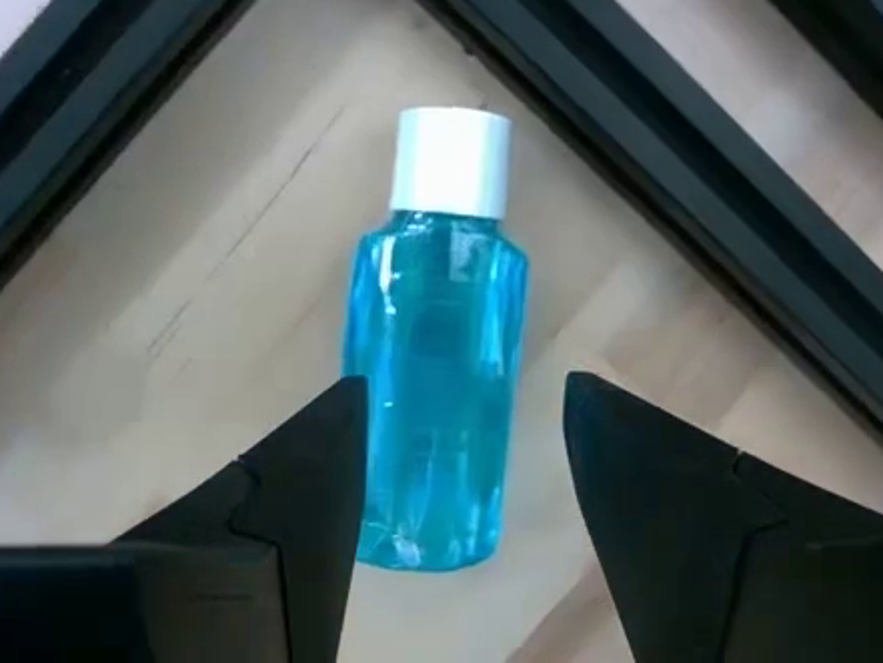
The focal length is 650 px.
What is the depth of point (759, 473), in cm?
7.2
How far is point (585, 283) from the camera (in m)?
0.15
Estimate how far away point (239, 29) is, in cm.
13.4
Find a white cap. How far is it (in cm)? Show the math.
Position in the image: (453, 139)
Edges: (397, 156), (506, 166)
Size in the image = sqrt((506 - 397)**2 + (166 - 156)**2) = 109 px
Actual size ~ 2.1 cm
Depth = focal length * actual size / size in the image = 650 * 2.1 / 109 = 12.5 cm
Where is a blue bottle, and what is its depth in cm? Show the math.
Position in the image: (441, 271)
Edges: (407, 568), (458, 108)
Size in the image = sqrt((458 - 407)**2 + (568 - 108)**2) = 463 px
Actual size ~ 8.8 cm
Depth = focal length * actual size / size in the image = 650 * 8.8 / 463 = 12.4 cm
